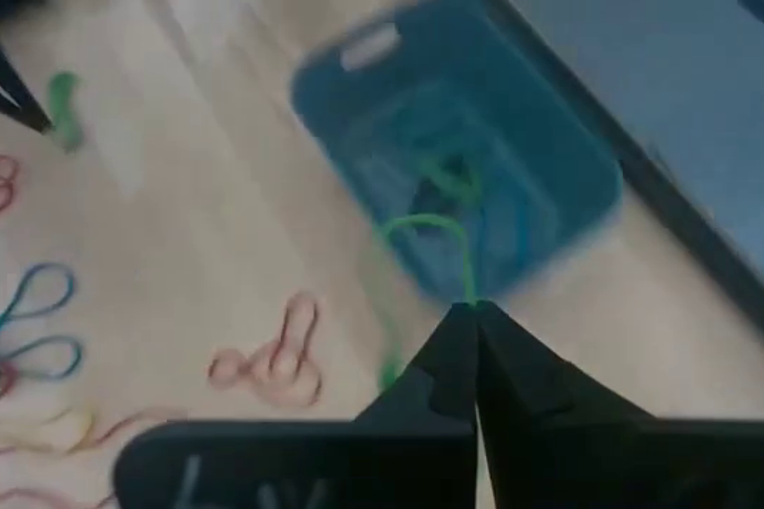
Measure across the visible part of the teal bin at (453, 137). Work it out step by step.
True span ≈ 15.5 cm
Edges: (367, 212), (537, 70)
Span in pixels = √((537 − 367)² + (212 − 70)²) = 222 px
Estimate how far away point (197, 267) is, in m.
0.34
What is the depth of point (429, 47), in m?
0.35
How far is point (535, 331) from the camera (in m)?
0.33
